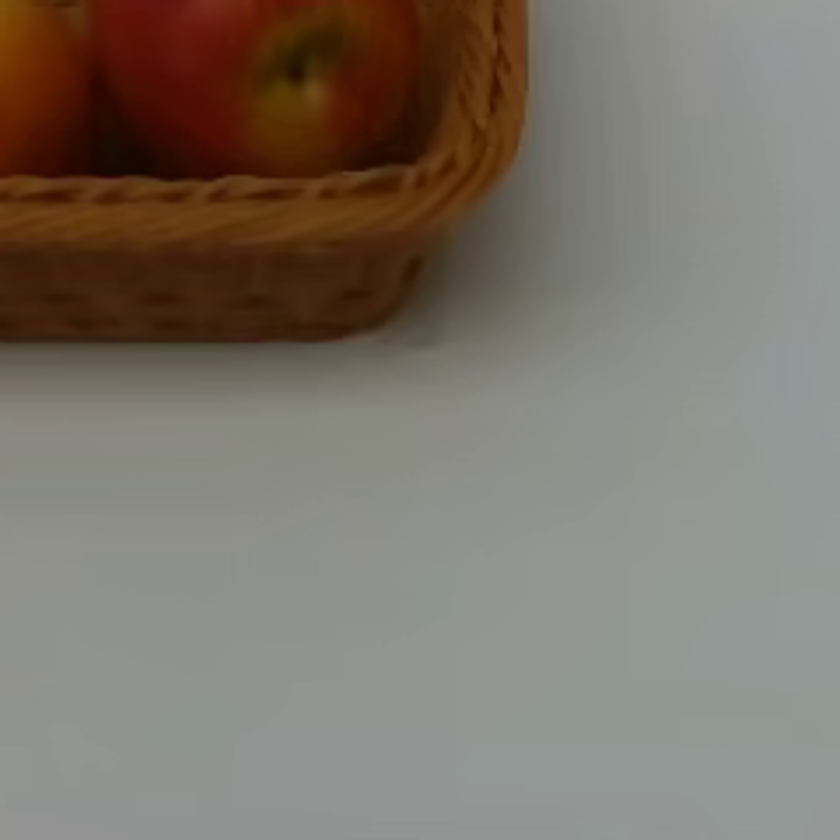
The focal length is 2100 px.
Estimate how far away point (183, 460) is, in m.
0.534
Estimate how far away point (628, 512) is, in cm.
51.6
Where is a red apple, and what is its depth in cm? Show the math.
Position in the image: (257, 12)
Opposite edges: (99, 29), (418, 29)
Apparent span = 418 - 99 = 319 px
Real span ≈ 8.2 cm
Depth = focal length * real span / apparent span = 2100 * 8.2 / 319 = 54.0 cm
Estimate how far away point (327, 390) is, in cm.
55.0
